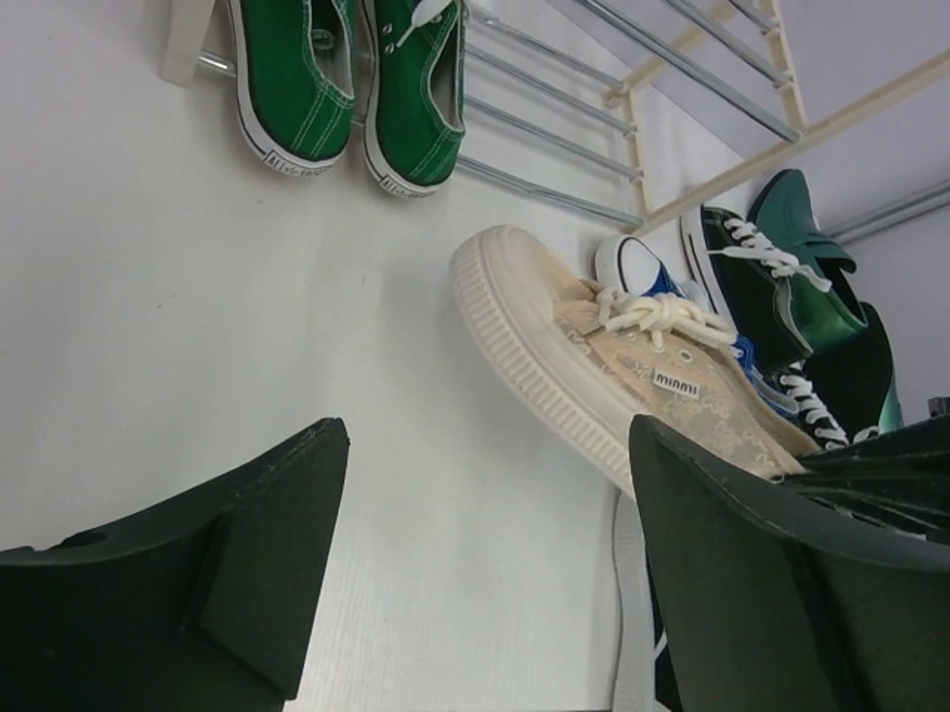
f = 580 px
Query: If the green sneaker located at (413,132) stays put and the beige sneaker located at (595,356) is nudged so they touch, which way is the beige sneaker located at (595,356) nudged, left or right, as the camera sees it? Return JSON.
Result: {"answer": "left"}
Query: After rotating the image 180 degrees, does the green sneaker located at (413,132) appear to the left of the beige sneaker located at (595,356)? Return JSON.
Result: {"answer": "no"}
